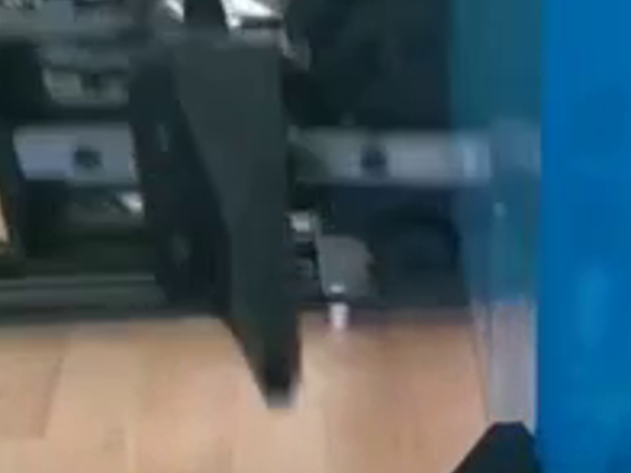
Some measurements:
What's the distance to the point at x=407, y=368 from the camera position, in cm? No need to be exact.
about 60 centimetres

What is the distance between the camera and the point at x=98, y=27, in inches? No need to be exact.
about 9 inches

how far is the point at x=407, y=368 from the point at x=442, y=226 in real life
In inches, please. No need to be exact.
about 15 inches

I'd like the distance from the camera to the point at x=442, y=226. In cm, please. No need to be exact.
about 23 centimetres

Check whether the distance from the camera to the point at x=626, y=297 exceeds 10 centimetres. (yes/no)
no

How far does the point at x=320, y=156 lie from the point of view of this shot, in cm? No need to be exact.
about 24 centimetres

